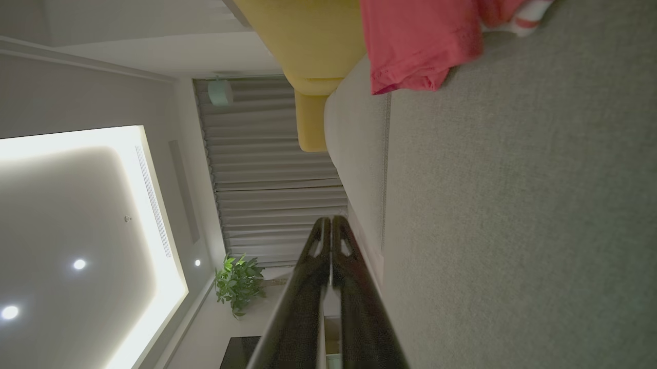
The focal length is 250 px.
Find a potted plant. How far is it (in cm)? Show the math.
Location: (238, 278)
Endpoints: (215, 288), (260, 284)
Size in the image = sqrt((260 - 215)**2 + (288 - 284)**2) = 45 px
Real size ~ 61.3 cm
Distance = focal length * real size / size in the image = 250 * 61.3 / 45 = 340.6 cm
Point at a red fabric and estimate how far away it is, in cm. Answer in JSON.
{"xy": [423, 32], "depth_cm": 16.2}
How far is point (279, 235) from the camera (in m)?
4.206
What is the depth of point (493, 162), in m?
0.155
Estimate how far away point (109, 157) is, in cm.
246.6
